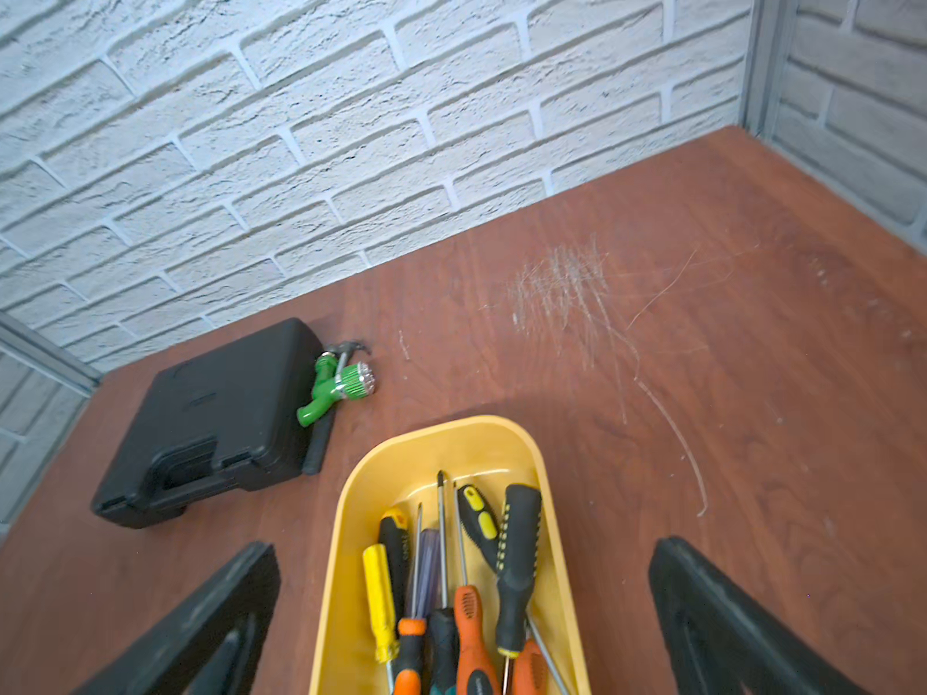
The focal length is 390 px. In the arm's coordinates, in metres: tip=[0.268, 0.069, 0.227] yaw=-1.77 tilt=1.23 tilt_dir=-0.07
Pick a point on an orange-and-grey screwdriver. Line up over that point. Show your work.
Orange-and-grey screwdriver: at (475, 667)
Where the gripper would land: (571, 652)
Gap right in the picture ≈ -0.063 m
Gap up in the picture ≈ -0.002 m
Picture right, in the arm's axes = (cos(yaw), sin(yaw)) = (cos(-1.77), sin(-1.77)) = (-0.198, -0.980)
Picture up, in the arm's axes = (-sin(yaw), cos(yaw)) = (0.980, -0.198)
Move = gap right × picture right + gap up × picture up = -0.063 × (-0.198, -0.980) + (-0.002) × (0.980, -0.198) = (0.011, 0.062) m
Goal = tip + move = (0.268, 0.069) + (0.011, 0.062) = (0.279, 0.131) m
Length of the move = √(0.011² + 0.062²) = 0.063 m
Already lined up (within 0.02 m)? 0.063 ≥ 0.02, so no
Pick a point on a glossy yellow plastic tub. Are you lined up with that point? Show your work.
Glossy yellow plastic tub: at (483, 450)
Where the gripper would land: (571, 652)
Gap right in the picture ≈ -0.057 m
Gap up in the picture ≈ 0.136 m
Picture right, in the arm's axes = (cos(yaw), sin(yaw)) = (cos(-1.77), sin(-1.77)) = (-0.198, -0.980)
Picture up, in the arm's axes = (-sin(yaw), cos(yaw)) = (0.980, -0.198)
Move = gap right × picture right + gap up × picture up = -0.057 × (-0.198, -0.980) + 0.136 × (0.980, -0.198) = (0.145, 0.029) m
Goal = tip + move = (0.268, 0.069) + (0.145, 0.029) = (0.413, 0.098) m
Length of the move = √(0.145² + 0.029²) = 0.148 m
Lined up (within 0.02 m)? 0.148 ≥ 0.02, so no
